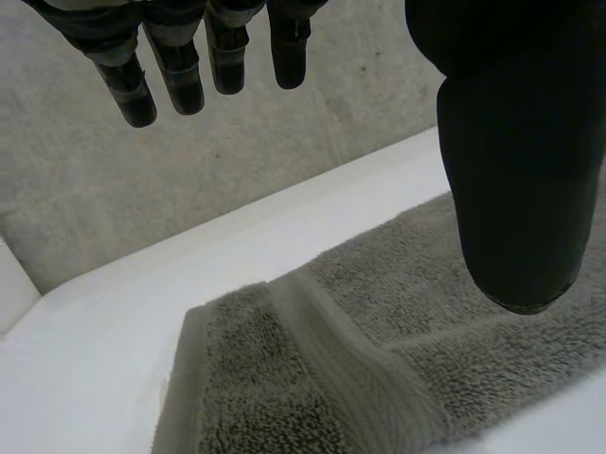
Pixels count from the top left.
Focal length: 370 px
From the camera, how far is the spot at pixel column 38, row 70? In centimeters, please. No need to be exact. 55 centimeters.
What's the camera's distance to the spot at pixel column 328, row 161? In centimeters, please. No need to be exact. 71 centimeters.
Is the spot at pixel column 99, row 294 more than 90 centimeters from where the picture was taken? Nope.
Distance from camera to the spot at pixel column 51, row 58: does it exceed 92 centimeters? Nope.
